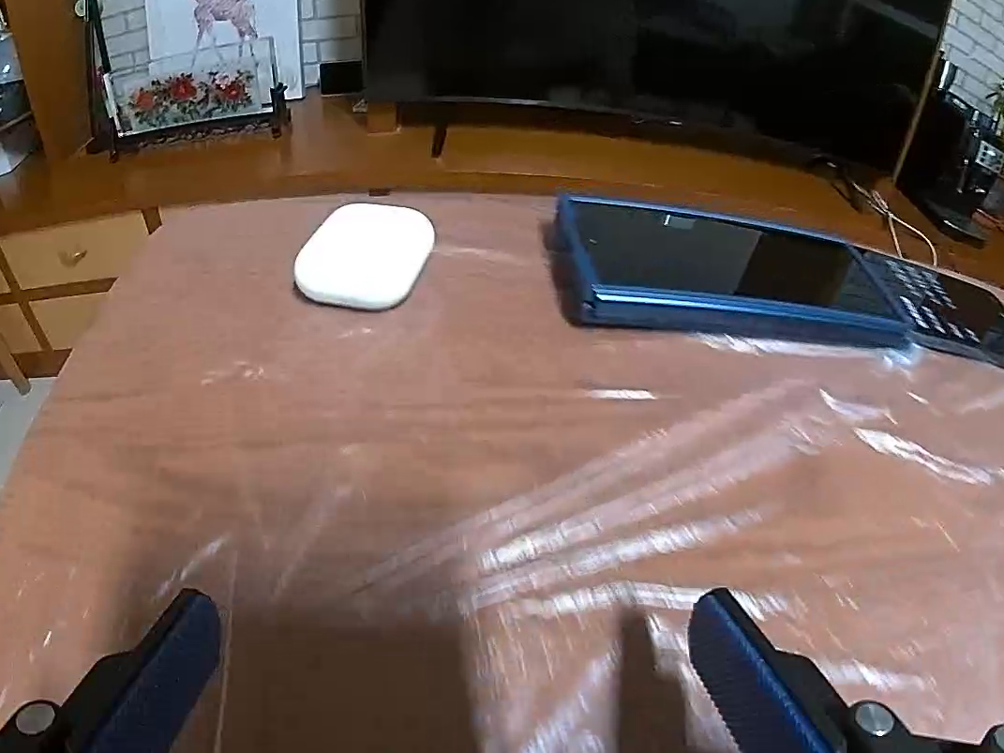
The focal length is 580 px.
[request] How wide must the gripper open to fit around the white oblong case seen at (366, 269)?
A. 0.6 in B. 3.1 in C. 1.1 in D. 1.8 in
[reply] D
[request] Give the 3D distance separating the wooden table seen at (364, 431) and the white oblong case seen at (366, 269).
A. 2.6 in B. 5.0 in
[reply] A
